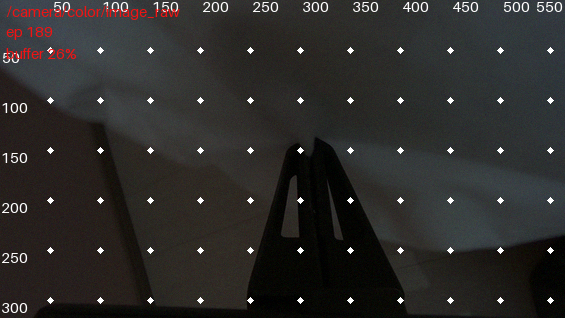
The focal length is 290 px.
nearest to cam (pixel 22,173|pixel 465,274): pixel 465,274
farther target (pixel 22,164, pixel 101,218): pixel 101,218
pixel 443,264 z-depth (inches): 21.0
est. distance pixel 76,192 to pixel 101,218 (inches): 4.1
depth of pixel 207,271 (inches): 30.8
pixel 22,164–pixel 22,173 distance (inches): 0.9
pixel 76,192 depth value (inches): 33.2
